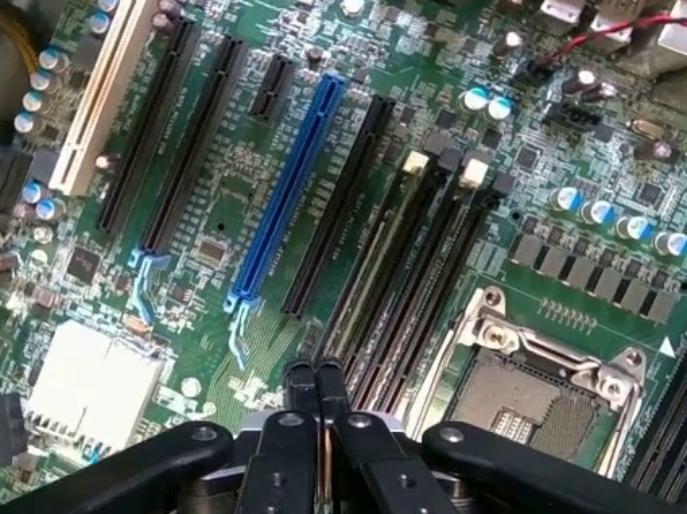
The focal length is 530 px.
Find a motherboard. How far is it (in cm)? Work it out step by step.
Position in the image: (334, 163)
Edge pixels: (21, 202), (681, 354)
Apparent size = sqrt((681 - 21)^2 + (354 - 202)^2) = 677 px
True size ≈ 26.1 cm
Depth = focal length * true size / apparent size = 530 * 26.1 / 677 = 20.4 cm
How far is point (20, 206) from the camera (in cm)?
20.9
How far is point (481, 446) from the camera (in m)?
0.098
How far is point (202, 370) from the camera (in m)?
0.216
